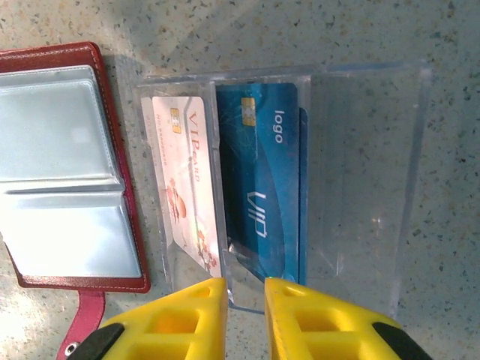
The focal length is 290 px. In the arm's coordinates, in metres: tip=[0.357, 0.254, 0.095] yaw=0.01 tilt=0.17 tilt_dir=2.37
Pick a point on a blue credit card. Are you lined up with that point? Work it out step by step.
Blue credit card: pixel (262, 180)
Where the gripper would land: (255, 233)
Gap right in the picture ≈ 0.003 m
Gap up in the picture ≈ 0.025 m
Picture right, in the arm's axes = (cos(yaw), sin(yaw)) = (cos(0.01), sin(0.01)) = (1.000, 0.010)
Picture up, in the arm's axes = (-sin(yaw), cos(yaw)) = (-0.010, 1.000)
Move = gap right × picture right + gap up × picture up = 0.003 × (1.000, 0.010) + 0.025 × (-0.010, 1.000) = (0.003, 0.025) m
Goal = tip + move = (0.357, 0.254) + (0.003, 0.025) = (0.360, 0.279) m
Length of the move = √(0.003² + 0.025²) = 0.025 m
Lined up (within 0.02 m)? 0.025 ≥ 0.02, so no
